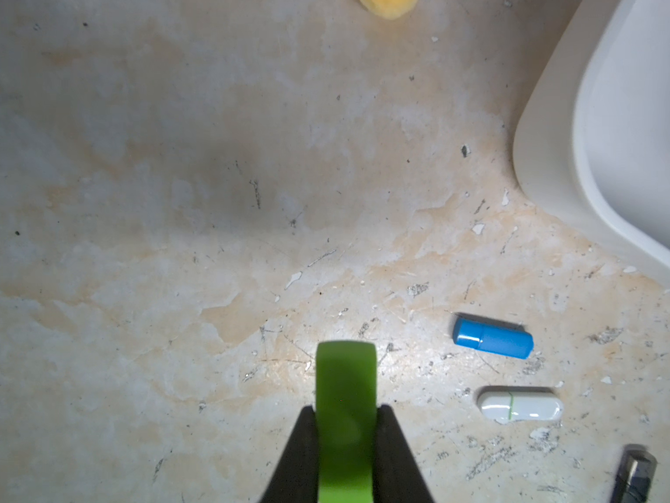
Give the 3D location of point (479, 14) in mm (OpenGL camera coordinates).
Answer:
(84, 129, -164)

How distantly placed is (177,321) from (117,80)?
0.137m

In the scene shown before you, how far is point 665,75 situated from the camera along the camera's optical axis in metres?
0.162

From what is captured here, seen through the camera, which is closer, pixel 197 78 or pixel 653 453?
pixel 197 78

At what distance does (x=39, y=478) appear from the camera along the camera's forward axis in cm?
21.7

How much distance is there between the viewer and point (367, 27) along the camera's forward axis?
16.8 centimetres

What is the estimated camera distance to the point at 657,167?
16.9 centimetres

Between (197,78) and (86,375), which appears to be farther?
(86,375)

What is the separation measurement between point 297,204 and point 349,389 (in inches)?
4.92

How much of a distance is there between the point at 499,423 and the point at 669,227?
16.6cm

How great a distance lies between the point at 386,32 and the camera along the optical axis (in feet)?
0.552

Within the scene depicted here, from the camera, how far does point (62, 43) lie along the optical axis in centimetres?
17.6

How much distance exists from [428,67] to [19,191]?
0.252m

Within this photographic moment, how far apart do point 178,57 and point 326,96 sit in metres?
0.086

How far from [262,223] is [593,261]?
217 mm

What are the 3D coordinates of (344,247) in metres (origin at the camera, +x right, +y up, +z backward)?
(0.007, 0.002, -0.187)

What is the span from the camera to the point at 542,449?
203 millimetres

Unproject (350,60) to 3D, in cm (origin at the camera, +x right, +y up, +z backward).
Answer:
(0.9, 10.4, -17.1)

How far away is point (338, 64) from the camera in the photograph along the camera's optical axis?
0.172 meters

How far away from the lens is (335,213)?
18.4 cm

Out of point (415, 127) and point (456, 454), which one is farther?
point (456, 454)
